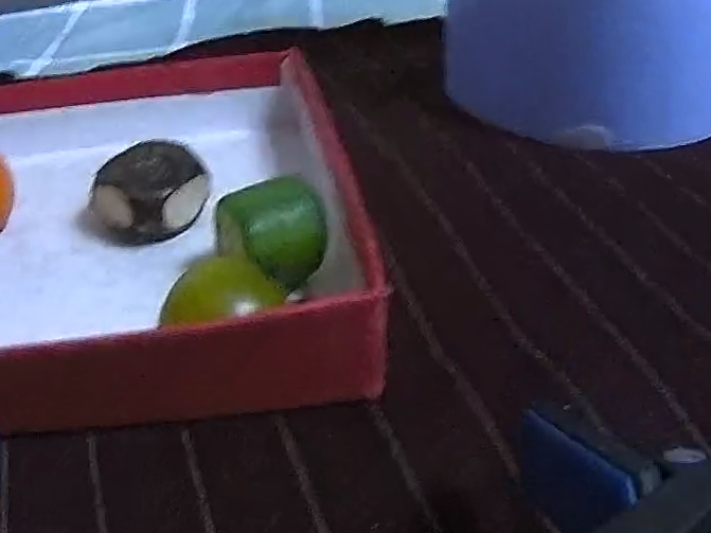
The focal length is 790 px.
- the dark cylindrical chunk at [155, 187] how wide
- Approximately 4.0 centimeters
